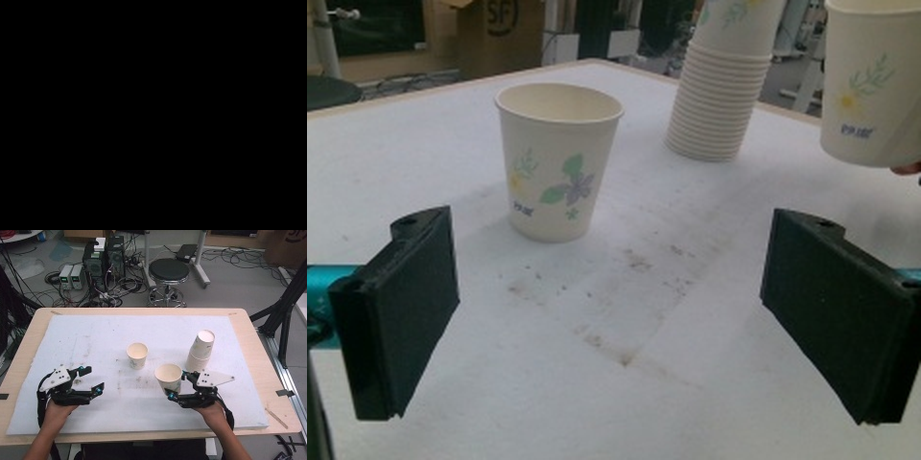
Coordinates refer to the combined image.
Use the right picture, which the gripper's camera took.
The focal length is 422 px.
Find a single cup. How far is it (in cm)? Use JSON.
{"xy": [558, 159], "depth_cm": 22.4}
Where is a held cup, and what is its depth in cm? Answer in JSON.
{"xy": [890, 78], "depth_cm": 20.1}
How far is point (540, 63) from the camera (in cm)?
254.9
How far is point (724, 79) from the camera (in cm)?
35.3
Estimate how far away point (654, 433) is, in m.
0.164
